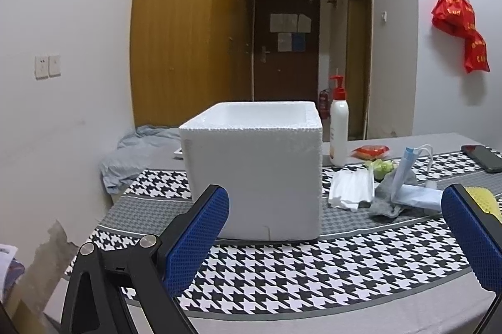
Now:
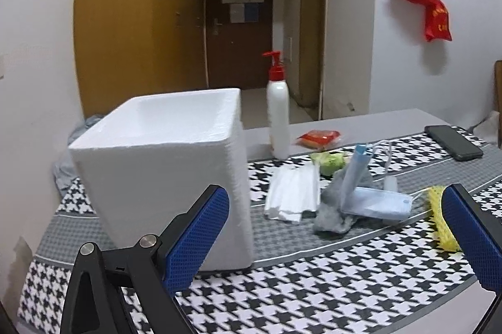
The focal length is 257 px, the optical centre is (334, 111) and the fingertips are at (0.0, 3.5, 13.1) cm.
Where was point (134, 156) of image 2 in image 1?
[243, 137]
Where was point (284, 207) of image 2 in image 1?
[345, 198]
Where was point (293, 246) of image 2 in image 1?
[352, 226]
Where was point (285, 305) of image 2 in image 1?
[345, 266]
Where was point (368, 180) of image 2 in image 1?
[413, 179]
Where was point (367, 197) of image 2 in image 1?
[412, 191]
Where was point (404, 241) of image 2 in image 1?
[441, 226]
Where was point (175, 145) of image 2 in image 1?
[281, 130]
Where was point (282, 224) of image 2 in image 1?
[342, 211]
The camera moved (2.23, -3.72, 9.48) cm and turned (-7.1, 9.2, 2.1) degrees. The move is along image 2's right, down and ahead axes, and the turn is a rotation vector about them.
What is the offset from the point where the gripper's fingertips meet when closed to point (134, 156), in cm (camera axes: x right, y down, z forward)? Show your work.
Same point in image 1: (243, 137)
Lens distortion: too large to triangulate
Depth by eye ≈ 16.0 cm
Right of the camera ≈ -16.3 cm
Down from the camera ≈ 3.7 cm
Offset = (right, down, depth) - fingertips = (-16.3, 3.7, 16.0) - (0.0, 3.5, 13.1) = (-16.3, 0.2, 2.9) cm
Is that point where the fingertips would close? no
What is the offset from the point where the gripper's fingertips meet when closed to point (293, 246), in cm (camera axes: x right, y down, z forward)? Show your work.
Same point in image 1: (352, 226)
Lens distortion: too large to triangulate
Depth by eye ≈ 27.3 cm
Right of the camera ≈ -4.9 cm
Down from the camera ≈ 16.2 cm
Offset = (right, down, depth) - fingertips = (-4.9, 16.2, 27.3) - (0.0, 3.5, 13.1) = (-4.9, 12.7, 14.2) cm
Is that point where the fingertips would close? no
